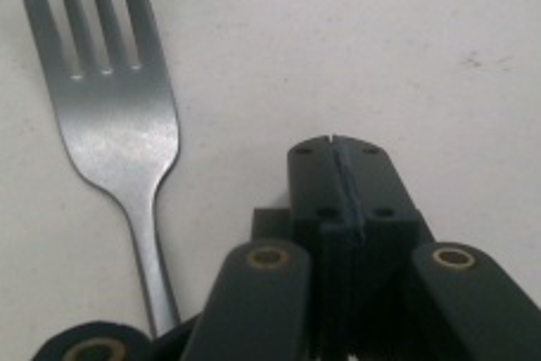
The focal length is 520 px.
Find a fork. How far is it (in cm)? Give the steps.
Position in the image: (112, 100)
Edges: (68, 145), (173, 116)
Size in the image = √((173 − 68)² + (145 − 116)²) = 109 px
Actual size ≈ 2.2 cm
Distance from the camera = focal length × actual size ÷ size in the image = 520 × 2.2 ÷ 109 = 10.5 cm
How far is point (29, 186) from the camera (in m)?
0.102
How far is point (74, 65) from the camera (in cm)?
10.5
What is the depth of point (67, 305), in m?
0.102
